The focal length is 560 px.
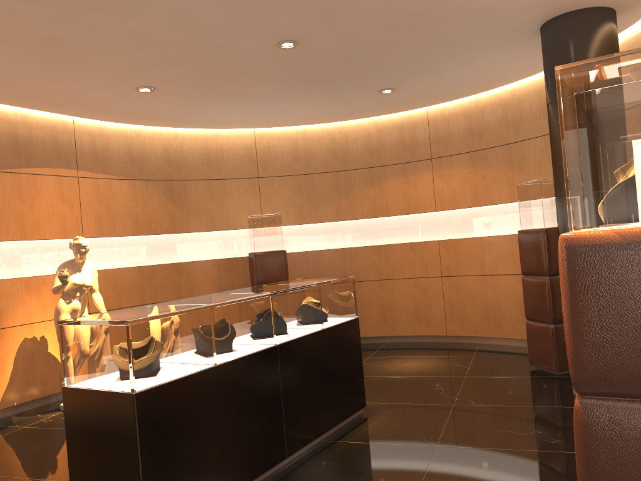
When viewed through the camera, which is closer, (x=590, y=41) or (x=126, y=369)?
(x=126, y=369)

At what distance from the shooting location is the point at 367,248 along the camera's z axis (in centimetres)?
822

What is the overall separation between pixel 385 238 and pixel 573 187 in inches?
256

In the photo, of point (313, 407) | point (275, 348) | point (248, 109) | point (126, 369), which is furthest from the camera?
point (248, 109)

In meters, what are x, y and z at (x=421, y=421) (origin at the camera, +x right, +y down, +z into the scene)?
(0.84, 1.50, 4.60)

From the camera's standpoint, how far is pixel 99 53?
473 centimetres

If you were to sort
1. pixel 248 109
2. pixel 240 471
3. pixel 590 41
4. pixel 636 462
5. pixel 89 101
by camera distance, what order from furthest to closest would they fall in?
pixel 248 109 → pixel 89 101 → pixel 590 41 → pixel 240 471 → pixel 636 462

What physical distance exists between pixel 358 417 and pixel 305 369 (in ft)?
3.23

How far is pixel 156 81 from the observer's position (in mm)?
5615

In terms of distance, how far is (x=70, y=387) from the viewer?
3107 mm

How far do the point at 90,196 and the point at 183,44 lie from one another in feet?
9.77

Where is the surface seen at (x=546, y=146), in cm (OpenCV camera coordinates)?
(269, -112, 661)

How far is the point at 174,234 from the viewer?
25.3 feet

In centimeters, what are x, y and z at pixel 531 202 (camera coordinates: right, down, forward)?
(221, -40, 581)

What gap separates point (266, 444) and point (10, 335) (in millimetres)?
3692

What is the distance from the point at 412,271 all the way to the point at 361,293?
826mm

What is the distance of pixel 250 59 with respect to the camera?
5208 mm

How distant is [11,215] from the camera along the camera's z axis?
6.02 m

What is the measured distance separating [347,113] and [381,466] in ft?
16.9

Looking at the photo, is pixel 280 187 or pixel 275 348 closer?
pixel 275 348

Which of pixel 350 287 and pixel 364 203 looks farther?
pixel 364 203

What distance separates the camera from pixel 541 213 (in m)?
5.67

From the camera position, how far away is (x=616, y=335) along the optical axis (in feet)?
5.17
